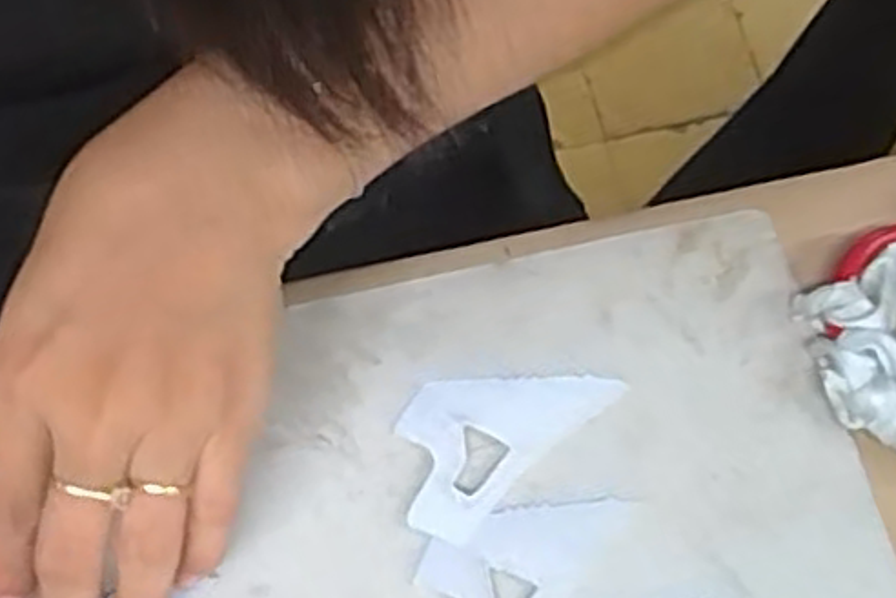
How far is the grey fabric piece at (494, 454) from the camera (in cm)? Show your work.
Edges: (422, 534), (590, 375)
Physical size ≈ 7.6 cm
Apparent size = √((590 − 422)² + (534 − 375)²) = 231 px
Focal length ≈ 1100 px
Depth = focal length × physical size / apparent size = 1100 × 7.6 / 231 = 36.2 cm
